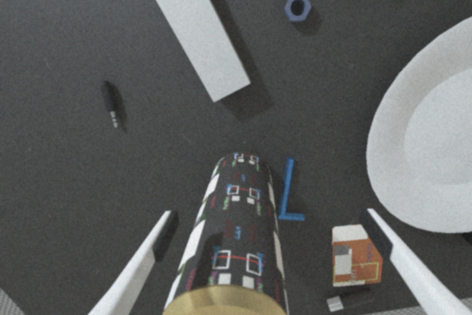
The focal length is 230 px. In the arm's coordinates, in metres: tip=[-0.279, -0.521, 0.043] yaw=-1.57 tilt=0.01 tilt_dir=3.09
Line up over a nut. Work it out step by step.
Nut: at (302, 1)
Going straight down, the gripper lands at: (261, 131)
Offset right in the image ≈ 0.030 m
Offset up in the image ≈ 0.096 m
Image right, in the arm's axes = (cos(yaw), sin(yaw)) = (cos(-1.57), sin(-1.57)) = (0.001, -1.000)
Image up, in the arm's axes = (-sin(yaw), cos(yaw)) = (1.000, 0.001)
Move = offset right × image right + offset up × image up = 0.030 × (0.001, -1.000) + 0.096 × (1.000, 0.001) = (0.096, -0.030) m
Target = tip + move = (-0.279, -0.521) + (0.096, -0.030) = (-0.183, -0.551) m
Length of the move = √(0.096² + (-0.030)²) = 0.101 m
Lined up already (within 0.02 m)? 0.101 ≥ 0.02, so no
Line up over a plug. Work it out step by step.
Plug: at (109, 100)
Going straight down, the gripper lands at: (261, 131)
Offset right in the image ≈ -0.121 m
Offset up in the image ≈ 0.030 m
Image right, in the arm's axes = (cos(yaw), sin(yaw)) = (cos(-1.57), sin(-1.57)) = (0.001, -1.000)
Image up, in the arm's axes = (-sin(yaw), cos(yaw)) = (1.000, 0.001)
Move = offset right × image right + offset up × image up = -0.121 × (0.001, -1.000) + 0.030 × (1.000, 0.001) = (0.030, 0.121) m
Target = tip + move = (-0.279, -0.521) + (0.030, 0.121) = (-0.249, -0.400) m
Length of the move = √(0.030² + 0.121²) = 0.125 m
Lined up already (within 0.02 m)? 0.125 ≥ 0.02, so no
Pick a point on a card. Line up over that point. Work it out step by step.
Card: at (354, 257)
Going straight down, the gripper lands at: (261, 131)
Offset right in the image ≈ 0.100 m
Offset up in the image ≈ -0.145 m
Image right, in the arm's axes = (cos(yaw), sin(yaw)) = (cos(-1.57), sin(-1.57)) = (0.001, -1.000)
Image up, in the arm's axes = (-sin(yaw), cos(yaw)) = (1.000, 0.001)
Move = offset right × image right + offset up × image up = 0.100 × (0.001, -1.000) + (-0.145) × (1.000, 0.001) = (-0.145, -0.100) m
Target = tip + move = (-0.279, -0.521) + (-0.145, -0.100) = (-0.424, -0.621) m
Length of the move = √((-0.145)² + (-0.100)²) = 0.176 m
Lined up already (within 0.02 m)? 0.176 ≥ 0.02, so no
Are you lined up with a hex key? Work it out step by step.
Hex key: at (286, 194)
Going straight down, the gripper lands at: (261, 131)
Offset right in the image ≈ 0.023 m
Offset up in the image ≈ -0.060 m
Image right, in the arm's axes = (cos(yaw), sin(yaw)) = (cos(-1.57), sin(-1.57)) = (0.001, -1.000)
Image up, in the arm's axes = (-sin(yaw), cos(yaw)) = (1.000, 0.001)
Move = offset right × image right + offset up × image up = 0.023 × (0.001, -1.000) + (-0.060) × (1.000, 0.001) = (-0.060, -0.023) m
Target = tip + move = (-0.279, -0.521) + (-0.060, -0.023) = (-0.339, -0.544) m
Length of the move = √((-0.060)² + (-0.023)²) = 0.064 m
Lined up (within 0.02 m)? 0.064 ≥ 0.02, so no
